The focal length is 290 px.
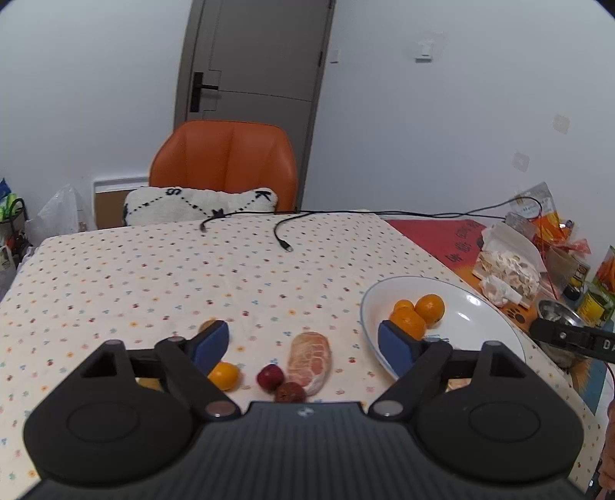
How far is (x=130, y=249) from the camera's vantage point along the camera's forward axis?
377 millimetres

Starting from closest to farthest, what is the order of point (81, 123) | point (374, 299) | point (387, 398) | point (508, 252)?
point (387, 398) < point (374, 299) < point (508, 252) < point (81, 123)

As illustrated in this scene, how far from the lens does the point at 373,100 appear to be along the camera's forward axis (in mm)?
1240

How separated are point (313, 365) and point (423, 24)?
1373 mm

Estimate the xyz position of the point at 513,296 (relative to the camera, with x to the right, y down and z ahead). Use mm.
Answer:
(343, 65, 380)

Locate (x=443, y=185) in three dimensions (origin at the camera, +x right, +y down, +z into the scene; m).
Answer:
(0.527, -0.277, 0.986)

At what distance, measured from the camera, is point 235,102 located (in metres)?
1.45

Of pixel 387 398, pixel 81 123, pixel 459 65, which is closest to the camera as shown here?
pixel 387 398

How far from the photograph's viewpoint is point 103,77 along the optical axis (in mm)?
1011

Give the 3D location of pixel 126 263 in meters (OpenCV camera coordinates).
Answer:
(-0.252, 0.008, 0.346)

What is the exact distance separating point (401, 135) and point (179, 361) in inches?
50.33

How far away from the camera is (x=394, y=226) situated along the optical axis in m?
0.65

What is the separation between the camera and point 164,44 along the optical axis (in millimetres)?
1083

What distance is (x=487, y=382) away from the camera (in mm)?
62

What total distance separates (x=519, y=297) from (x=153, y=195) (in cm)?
91.9

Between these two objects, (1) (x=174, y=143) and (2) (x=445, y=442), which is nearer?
(2) (x=445, y=442)

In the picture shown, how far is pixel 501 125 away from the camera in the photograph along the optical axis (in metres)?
0.72

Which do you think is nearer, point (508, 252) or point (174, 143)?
point (508, 252)

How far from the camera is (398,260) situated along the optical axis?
48.3 centimetres

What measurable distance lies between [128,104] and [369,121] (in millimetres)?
1293

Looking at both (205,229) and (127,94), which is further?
(127,94)

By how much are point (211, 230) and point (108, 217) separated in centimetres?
127.9

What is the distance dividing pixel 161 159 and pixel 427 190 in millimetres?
981
